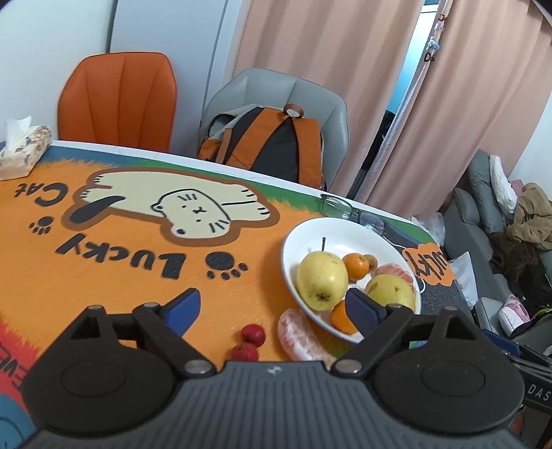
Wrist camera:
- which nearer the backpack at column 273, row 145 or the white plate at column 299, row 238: The white plate
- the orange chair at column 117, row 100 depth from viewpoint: 76.4 cm
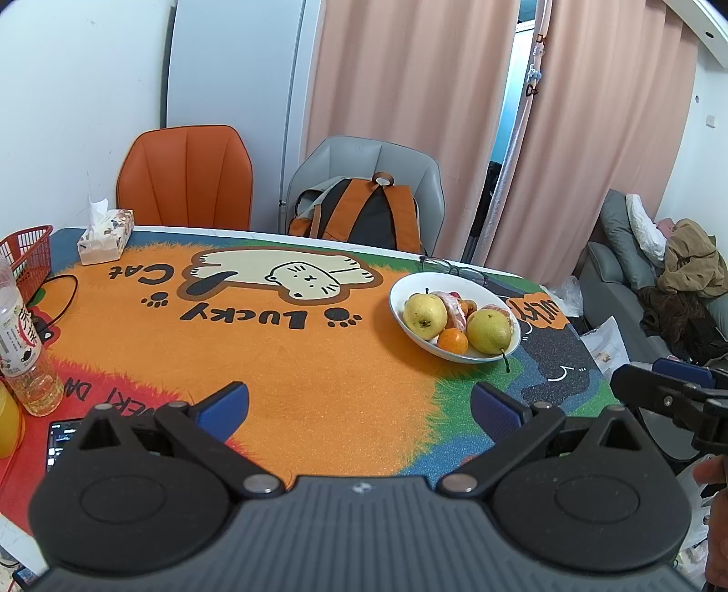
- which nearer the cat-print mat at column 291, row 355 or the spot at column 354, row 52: The cat-print mat at column 291, row 355
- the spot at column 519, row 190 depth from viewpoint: 164.0 cm
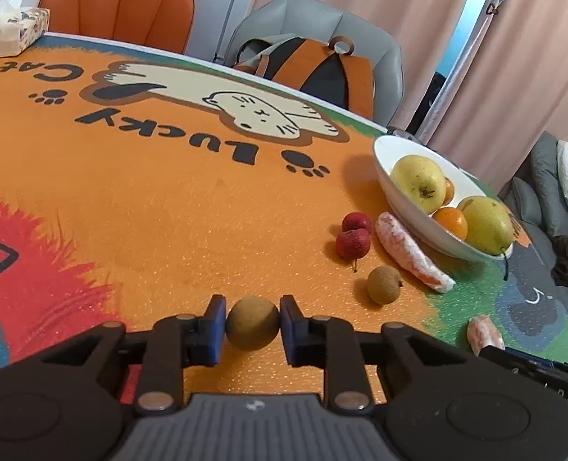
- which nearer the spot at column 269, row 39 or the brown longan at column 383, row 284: The brown longan at column 383, row 284
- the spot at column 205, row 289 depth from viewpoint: 19.1 cm
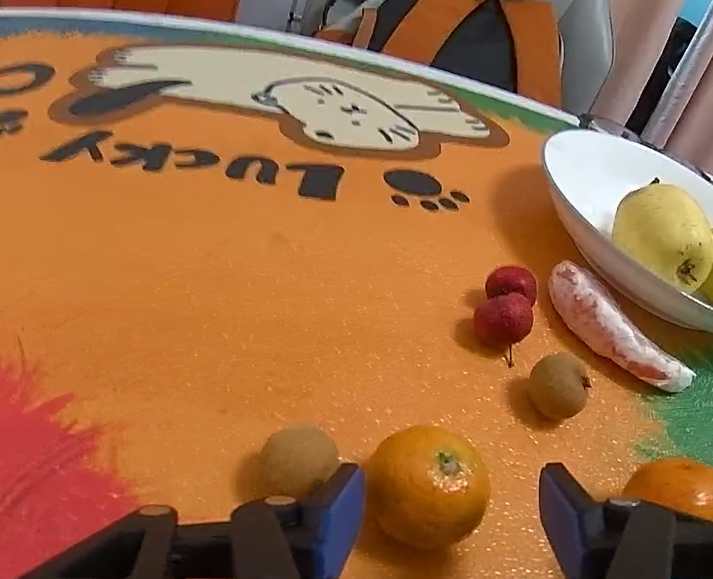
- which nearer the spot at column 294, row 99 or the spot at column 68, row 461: The spot at column 68, row 461
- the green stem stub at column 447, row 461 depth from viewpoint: 16.3 cm
